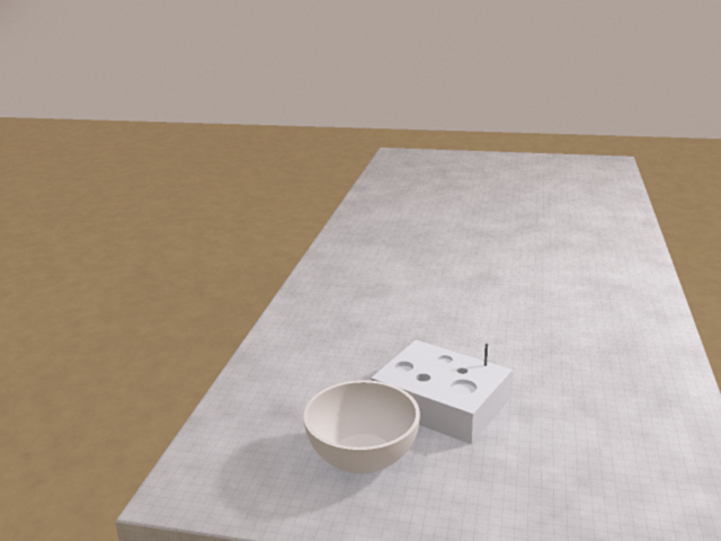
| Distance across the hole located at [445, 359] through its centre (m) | 0.021 |
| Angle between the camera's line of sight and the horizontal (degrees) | 25 |
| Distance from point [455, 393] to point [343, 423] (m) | 0.145 |
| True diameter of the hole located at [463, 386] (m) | 0.034 |
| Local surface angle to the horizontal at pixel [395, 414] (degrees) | 63 |
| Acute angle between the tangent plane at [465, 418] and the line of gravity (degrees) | 1 |
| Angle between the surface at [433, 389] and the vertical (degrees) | 90 |
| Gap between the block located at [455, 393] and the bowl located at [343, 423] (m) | 0.023 |
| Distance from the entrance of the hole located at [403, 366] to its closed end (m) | 0.008 |
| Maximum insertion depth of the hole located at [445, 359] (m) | 0.005 |
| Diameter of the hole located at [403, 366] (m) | 0.026 |
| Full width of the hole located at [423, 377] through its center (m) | 0.020 |
